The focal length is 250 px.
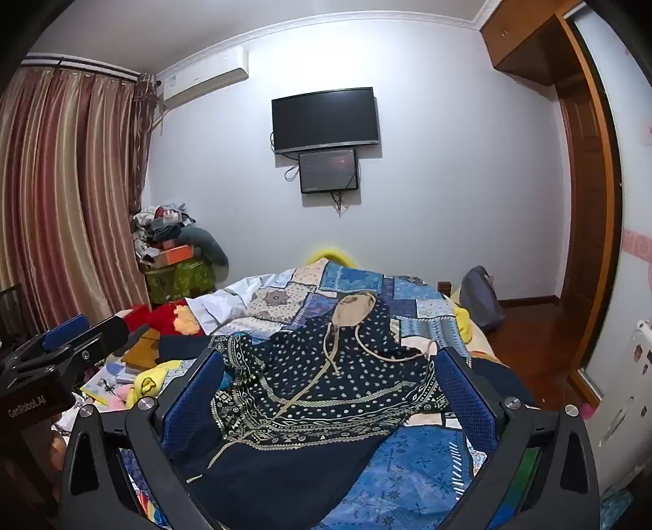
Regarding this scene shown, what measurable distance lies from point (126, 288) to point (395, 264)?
2.085 metres

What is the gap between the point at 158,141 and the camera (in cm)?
173.4

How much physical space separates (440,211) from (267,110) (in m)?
1.510

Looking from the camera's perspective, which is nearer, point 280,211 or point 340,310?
point 340,310

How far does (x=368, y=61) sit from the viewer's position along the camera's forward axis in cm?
135.2

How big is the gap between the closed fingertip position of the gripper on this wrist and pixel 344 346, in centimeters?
50.4

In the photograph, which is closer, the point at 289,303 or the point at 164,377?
the point at 164,377

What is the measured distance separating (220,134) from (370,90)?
3.995ft

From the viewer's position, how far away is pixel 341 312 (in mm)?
751

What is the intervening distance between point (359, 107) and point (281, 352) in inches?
63.40

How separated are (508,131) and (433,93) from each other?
674 millimetres

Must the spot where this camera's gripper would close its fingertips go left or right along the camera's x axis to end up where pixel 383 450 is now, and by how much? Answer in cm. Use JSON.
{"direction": "right", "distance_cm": 7.3}

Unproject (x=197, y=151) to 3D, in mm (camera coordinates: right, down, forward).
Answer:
(-1115, -1051, 1727)

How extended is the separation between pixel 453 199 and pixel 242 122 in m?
1.709

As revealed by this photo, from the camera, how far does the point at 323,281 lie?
1052 millimetres

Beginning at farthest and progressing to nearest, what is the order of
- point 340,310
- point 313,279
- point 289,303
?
point 313,279
point 289,303
point 340,310

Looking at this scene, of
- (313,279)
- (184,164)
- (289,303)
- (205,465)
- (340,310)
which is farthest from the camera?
(184,164)

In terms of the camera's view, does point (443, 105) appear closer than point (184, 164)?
Yes

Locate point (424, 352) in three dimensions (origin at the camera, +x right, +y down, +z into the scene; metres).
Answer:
(0.226, 0.183, 0.541)

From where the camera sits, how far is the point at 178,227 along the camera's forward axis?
1.619m

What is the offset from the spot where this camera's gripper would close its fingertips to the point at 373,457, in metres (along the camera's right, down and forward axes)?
(0.057, 0.202, 0.131)

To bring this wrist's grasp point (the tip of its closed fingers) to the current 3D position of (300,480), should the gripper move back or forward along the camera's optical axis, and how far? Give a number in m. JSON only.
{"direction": "forward", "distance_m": 0.101}

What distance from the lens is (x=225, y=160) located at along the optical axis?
1.729 metres

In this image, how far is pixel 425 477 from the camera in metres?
0.214

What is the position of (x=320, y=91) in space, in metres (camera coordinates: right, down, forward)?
(-0.058, -1.300, 1.435)

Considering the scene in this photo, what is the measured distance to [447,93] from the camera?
4.408 ft

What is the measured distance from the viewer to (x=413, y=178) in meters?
1.601
